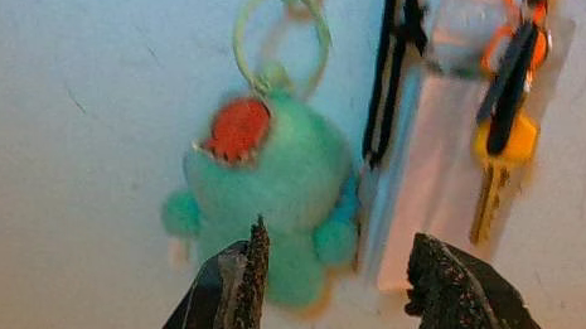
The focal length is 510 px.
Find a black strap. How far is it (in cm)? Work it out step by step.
Position in the image: (402, 33)
Opposite edges: (382, 28), (425, 35)
Size in pixels = sqrt((425 - 382)^2 + (35 - 28)^2) = 44 px
True size ≈ 1.6 cm
Distance from the camera = focal length * true size / size in pixels = 510 * 1.6 / 44 = 18.5 cm
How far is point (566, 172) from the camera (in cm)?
20.7
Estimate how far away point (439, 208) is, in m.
0.20
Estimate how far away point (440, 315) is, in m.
0.10
